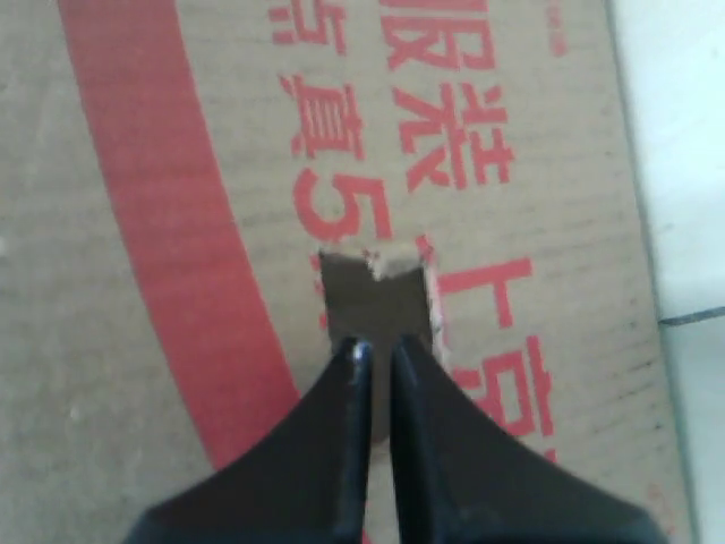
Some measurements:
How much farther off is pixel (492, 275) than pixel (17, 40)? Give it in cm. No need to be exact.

4 centimeters

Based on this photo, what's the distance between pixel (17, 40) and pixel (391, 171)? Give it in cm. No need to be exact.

9 centimeters

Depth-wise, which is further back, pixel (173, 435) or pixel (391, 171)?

Pixel (391, 171)

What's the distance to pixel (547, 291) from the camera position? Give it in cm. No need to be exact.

16 centimeters

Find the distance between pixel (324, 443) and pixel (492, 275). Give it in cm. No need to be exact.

9 centimeters

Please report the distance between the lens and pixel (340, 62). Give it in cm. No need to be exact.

14 centimeters

